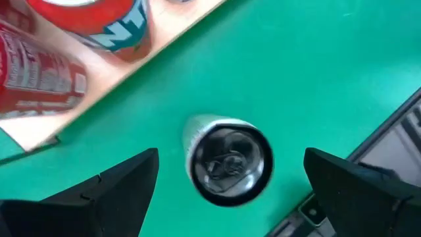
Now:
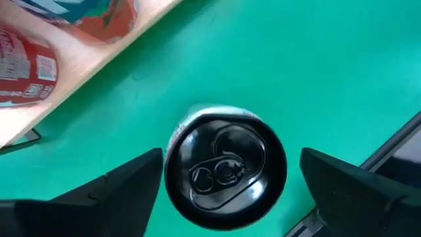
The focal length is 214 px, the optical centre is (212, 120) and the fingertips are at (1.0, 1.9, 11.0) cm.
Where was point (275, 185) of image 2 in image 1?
[263, 178]
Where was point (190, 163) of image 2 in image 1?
[207, 157]
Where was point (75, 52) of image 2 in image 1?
[100, 70]
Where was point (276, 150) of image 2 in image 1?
[265, 149]
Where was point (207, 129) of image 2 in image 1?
[219, 134]
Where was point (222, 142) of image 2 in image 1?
[229, 143]
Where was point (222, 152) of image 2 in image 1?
[229, 151]
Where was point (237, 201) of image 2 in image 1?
[236, 186]
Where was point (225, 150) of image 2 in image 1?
[232, 149]
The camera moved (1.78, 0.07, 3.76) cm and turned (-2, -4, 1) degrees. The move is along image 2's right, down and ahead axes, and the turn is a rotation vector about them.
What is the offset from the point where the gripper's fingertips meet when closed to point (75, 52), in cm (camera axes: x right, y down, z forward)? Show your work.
Same point in image 1: (100, 70)
Lens distortion: small
Without the rotation = (100, 70) rotated by (2, 4, -1) degrees = (117, 66)
Disparity in x = 117 − 75 = 42 px
Pixels from centre = 117 − 212 = -95 px
Depth = (focal length × move right − pixels from centre × move ahead) / disparity = (214 × 1.78 − (-95) × 3.76) / 42 = (380.92 − (-357.2)) / 42 = 738.12 / 42 = 17.6 cm
Right of the camera = (x − centre x) × depth / focal length = (75 − 212) × 17.6 / 214 = -11.3 cm
Down from the camera = (y − centre y) × depth / focal length = (52 − 120) × 17.6 / 214 = -5.6 cm
From the fingertips = (right, down, depth) − fingertips = (-11.3, -5.6, 17.6) − (1.0, 1.9, 11.0) = (-12.3, -7.5, 6.6) cm
Would closing now pinch that exact spot? no
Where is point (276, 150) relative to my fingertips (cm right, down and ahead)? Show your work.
Same point in image 1: (265, 149)
Lens distortion: small
Without the rotation = (265, 149) rotated by (2, 4, -1) degrees = (281, 141)
Disparity in y = 141 − 150 = -9 px, too small to triangulate
Depth by eye ≈ 9.7 cm
Right of the camera = (x − centre x) × depth / focal length = (276 − 212) × 9.7 / 214 = 2.9 cm
Down from the camera = (y − centre y) × depth / focal length = (150 − 120) × 9.7 / 214 = 1.4 cm
From the fingertips = (right, down, depth) − fingertips = (2.9, 1.4, 9.7) − (1.0, 1.9, 11.0) = (1.9, -0.5, -1.3) cm
Would closing now pinch that exact spot? yes
